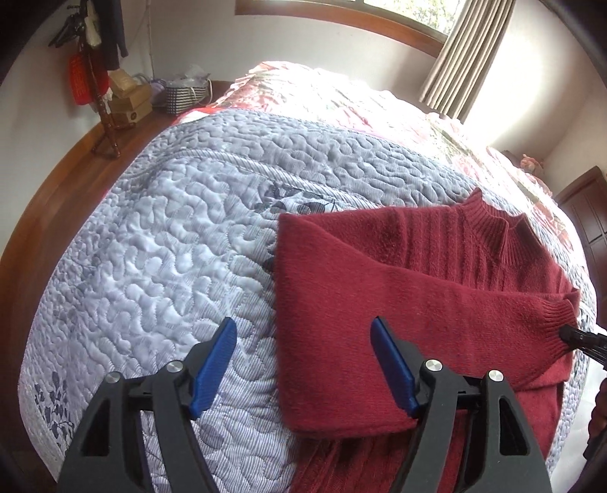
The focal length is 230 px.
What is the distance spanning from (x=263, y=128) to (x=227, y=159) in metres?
0.09

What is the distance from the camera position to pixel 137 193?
0.30 meters

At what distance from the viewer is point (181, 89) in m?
1.22

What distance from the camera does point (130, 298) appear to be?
174 mm

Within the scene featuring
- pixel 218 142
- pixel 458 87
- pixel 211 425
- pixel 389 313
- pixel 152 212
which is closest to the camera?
pixel 211 425

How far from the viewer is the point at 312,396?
0.454 ft

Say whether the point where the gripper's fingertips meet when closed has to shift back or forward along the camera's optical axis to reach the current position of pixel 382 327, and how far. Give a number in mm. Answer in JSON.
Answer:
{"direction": "back", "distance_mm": 32}

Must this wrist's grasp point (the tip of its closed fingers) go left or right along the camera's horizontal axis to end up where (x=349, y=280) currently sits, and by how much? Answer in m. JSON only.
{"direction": "right", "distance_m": 0.037}

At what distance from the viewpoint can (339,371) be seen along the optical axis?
0.15 m

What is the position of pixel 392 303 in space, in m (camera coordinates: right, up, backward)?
(0.073, -0.038, -0.181)

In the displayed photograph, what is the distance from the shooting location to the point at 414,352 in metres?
0.08

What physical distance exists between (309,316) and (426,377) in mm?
105

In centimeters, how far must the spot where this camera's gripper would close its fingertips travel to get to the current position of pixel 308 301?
3.8

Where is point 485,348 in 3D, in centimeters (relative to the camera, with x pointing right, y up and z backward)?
(17.4, -8.7, -16.1)

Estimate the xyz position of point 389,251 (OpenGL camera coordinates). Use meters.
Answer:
(0.084, 0.007, -0.217)

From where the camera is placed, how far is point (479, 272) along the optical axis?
221mm

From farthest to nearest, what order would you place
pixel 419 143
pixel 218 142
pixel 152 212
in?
pixel 419 143
pixel 218 142
pixel 152 212

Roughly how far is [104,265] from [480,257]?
17.20 inches

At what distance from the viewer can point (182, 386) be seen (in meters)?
0.06

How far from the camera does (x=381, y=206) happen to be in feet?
0.79

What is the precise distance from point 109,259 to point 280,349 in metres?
0.21

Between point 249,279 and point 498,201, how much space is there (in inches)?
14.98

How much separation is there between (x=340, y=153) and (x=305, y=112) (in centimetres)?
55.3

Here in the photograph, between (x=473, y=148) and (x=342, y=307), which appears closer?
(x=342, y=307)

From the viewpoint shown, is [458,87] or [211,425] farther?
[458,87]

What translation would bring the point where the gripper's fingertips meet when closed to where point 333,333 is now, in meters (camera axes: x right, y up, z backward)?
(0.022, -0.019, -0.029)
